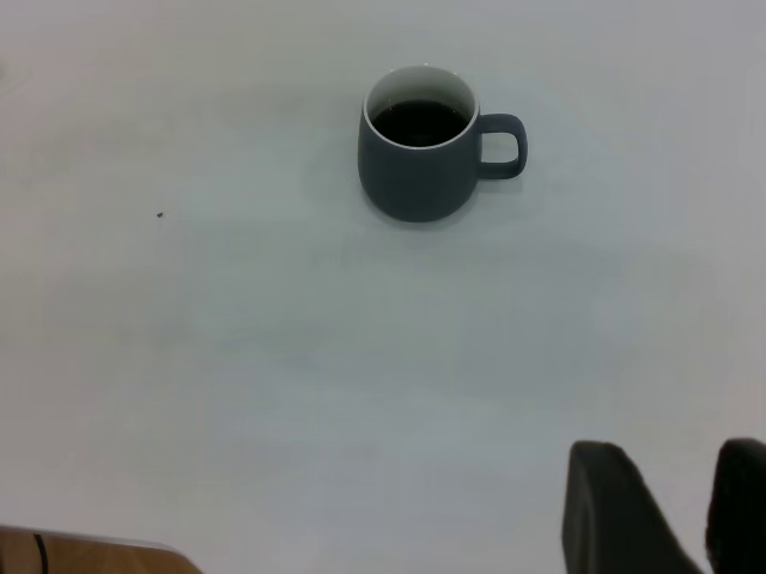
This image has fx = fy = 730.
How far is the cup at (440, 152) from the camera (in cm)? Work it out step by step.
True size ≈ 10.9 cm
Endpoints: (393, 70), (467, 197)
Apparent size = √((467 - 393)² + (197 - 70)²) = 147 px
Distance = focal length · true size / apparent size = 730 · 10.9 / 147 = 54.1 cm
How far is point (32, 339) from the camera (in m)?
0.52
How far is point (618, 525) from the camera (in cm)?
9.7
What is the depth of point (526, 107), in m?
0.63
